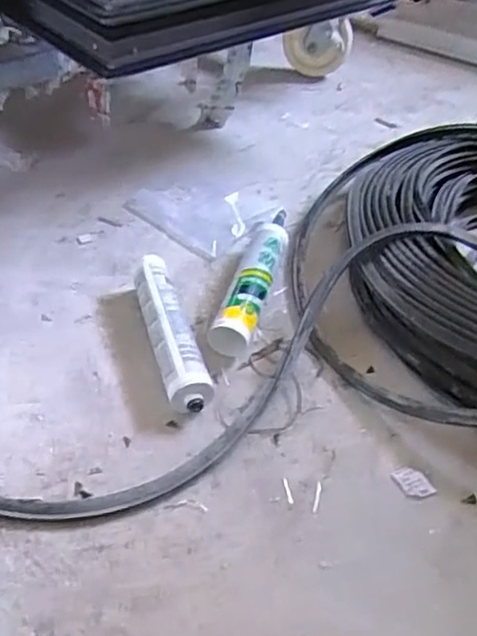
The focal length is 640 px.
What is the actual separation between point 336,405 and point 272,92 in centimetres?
80.8

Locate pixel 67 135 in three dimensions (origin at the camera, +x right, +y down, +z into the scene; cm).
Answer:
(-32.2, -34.5, 120.2)

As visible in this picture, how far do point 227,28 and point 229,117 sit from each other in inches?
12.25

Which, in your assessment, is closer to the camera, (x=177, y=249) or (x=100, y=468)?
(x=100, y=468)

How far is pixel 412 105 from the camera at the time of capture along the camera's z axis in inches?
51.68

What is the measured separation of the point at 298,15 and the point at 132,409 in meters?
0.638

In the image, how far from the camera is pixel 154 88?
1.208 m

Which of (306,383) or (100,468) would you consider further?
(306,383)

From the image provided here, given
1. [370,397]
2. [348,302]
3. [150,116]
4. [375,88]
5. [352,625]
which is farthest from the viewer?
[375,88]

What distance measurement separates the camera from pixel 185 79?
1.165 meters

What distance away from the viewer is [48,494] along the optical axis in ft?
2.043

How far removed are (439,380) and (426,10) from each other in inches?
53.86

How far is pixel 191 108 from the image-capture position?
48.62 inches

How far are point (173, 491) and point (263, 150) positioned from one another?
0.705 meters

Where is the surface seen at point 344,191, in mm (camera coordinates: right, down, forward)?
(169, -203, 1036)

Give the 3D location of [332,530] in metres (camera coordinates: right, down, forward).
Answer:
(0.089, 0.201, 0.612)

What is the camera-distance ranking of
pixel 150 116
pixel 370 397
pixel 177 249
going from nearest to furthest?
pixel 370 397 < pixel 177 249 < pixel 150 116

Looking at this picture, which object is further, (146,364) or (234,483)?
(146,364)

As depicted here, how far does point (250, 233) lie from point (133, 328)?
0.826ft

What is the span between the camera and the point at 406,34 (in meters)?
1.561

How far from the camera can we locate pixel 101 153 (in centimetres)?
115.7

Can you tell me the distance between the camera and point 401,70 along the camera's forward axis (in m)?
1.467

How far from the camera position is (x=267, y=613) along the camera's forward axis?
553mm
